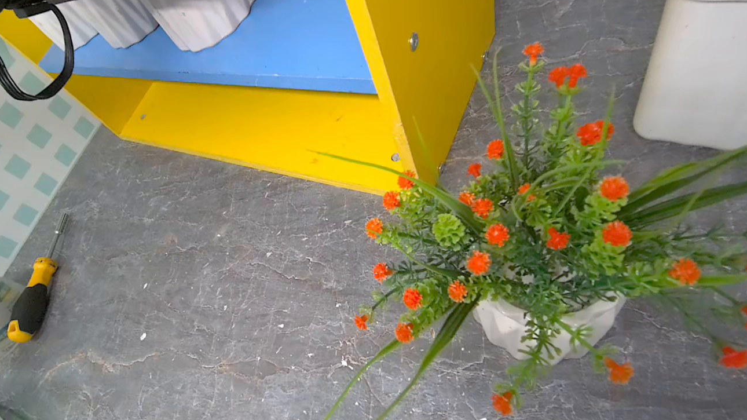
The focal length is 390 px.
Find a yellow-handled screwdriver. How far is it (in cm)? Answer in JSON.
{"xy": [28, 312], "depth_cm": 49.2}
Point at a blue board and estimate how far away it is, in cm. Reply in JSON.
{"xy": [295, 47], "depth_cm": 29.7}
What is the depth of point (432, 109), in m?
0.31
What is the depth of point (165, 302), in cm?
43.8
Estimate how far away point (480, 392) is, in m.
0.28
